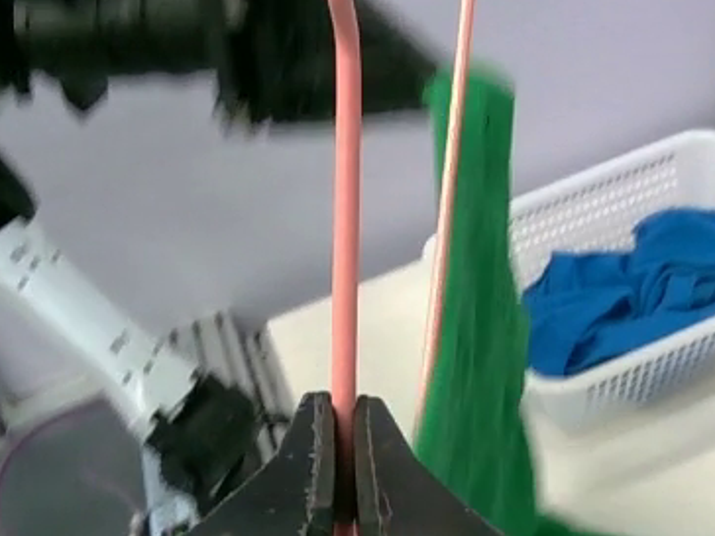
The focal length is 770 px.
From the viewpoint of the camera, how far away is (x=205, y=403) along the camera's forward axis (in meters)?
0.613

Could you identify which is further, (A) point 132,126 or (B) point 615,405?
(A) point 132,126

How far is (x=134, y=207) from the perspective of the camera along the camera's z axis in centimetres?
85.3

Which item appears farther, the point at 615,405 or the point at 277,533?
the point at 615,405

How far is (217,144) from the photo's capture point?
0.844m

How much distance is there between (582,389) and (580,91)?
48.2cm

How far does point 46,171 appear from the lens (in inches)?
31.70

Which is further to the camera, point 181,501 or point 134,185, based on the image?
point 134,185

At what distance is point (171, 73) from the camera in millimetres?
351

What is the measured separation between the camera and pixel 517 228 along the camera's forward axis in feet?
2.651

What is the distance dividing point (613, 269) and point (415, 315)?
222 mm

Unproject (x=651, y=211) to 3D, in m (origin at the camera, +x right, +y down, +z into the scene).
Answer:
(0.320, -0.061, 0.841)

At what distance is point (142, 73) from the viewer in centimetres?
35.7

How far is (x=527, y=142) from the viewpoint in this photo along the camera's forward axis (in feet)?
3.145

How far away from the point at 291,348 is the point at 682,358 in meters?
0.420

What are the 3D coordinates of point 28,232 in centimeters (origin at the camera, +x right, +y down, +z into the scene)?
(-25.6, -2.7, 59.7)

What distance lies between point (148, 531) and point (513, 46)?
647 millimetres
